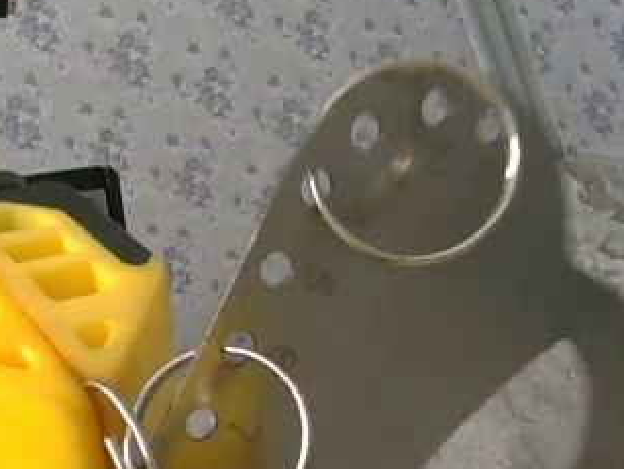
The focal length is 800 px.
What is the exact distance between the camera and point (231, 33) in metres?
0.762

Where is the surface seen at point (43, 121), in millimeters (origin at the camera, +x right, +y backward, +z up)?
(-240, -692, 102)

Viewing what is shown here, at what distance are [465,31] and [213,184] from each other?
31.8 centimetres

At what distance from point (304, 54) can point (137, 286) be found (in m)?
0.710

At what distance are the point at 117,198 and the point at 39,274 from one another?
76mm

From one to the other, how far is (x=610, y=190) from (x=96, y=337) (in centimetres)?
73.0

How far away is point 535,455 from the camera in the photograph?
505 mm

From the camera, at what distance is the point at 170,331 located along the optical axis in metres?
0.111

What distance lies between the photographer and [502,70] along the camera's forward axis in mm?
890

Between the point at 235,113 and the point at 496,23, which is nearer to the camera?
the point at 235,113

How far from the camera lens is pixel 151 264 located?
0.121 meters

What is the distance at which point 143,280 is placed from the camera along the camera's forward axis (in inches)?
4.56

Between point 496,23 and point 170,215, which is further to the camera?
point 496,23

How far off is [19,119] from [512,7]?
0.508 meters

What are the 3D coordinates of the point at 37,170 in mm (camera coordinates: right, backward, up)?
(-248, -697, 59)

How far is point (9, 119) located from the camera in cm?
67.9

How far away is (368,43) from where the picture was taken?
82.9cm

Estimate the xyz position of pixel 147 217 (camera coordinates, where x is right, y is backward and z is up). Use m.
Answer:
(-0.158, -0.751, 0.016)

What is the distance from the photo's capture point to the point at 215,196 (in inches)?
30.70

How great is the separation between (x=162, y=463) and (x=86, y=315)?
2.2 cm
